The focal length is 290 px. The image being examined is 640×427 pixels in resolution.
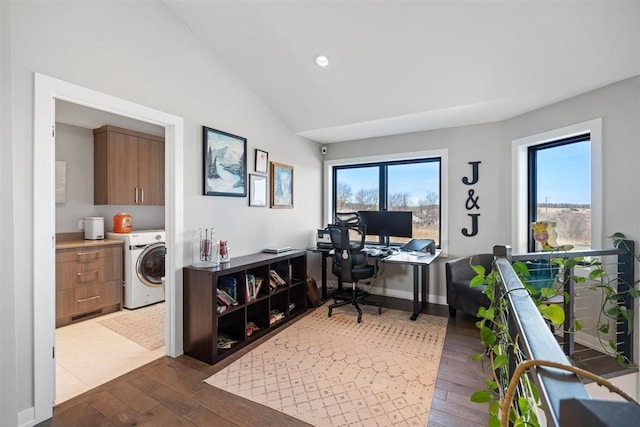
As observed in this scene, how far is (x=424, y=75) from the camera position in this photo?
9.29ft

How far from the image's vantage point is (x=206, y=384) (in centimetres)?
220

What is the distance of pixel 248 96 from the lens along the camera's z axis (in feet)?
11.2

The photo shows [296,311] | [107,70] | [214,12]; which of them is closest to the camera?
[107,70]

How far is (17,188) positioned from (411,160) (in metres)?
4.15

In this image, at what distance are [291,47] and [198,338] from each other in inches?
111

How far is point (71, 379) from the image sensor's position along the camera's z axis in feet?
7.40

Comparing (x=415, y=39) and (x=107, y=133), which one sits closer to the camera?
(x=415, y=39)

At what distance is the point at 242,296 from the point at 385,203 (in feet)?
8.69

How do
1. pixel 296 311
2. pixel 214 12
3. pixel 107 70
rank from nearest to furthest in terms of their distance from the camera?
1. pixel 107 70
2. pixel 214 12
3. pixel 296 311

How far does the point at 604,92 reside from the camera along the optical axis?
102 inches

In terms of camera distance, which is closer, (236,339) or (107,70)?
(107,70)

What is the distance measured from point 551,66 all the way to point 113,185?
195 inches

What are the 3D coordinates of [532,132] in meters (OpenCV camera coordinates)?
(2.37, -0.90, 3.25)

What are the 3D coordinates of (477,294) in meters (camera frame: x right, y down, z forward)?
(1.69, 0.87, 3.12)

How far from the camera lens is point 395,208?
4.47 meters

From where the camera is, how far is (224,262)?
2895 millimetres

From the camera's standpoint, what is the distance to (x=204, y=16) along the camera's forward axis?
2619 mm

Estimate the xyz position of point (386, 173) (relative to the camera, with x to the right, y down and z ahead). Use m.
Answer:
(1.04, -0.62, 4.55)

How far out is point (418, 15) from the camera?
7.57 feet

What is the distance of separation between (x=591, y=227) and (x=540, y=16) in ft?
6.25

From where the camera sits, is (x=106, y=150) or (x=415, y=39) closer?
(x=415, y=39)

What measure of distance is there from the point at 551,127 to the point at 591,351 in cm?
218
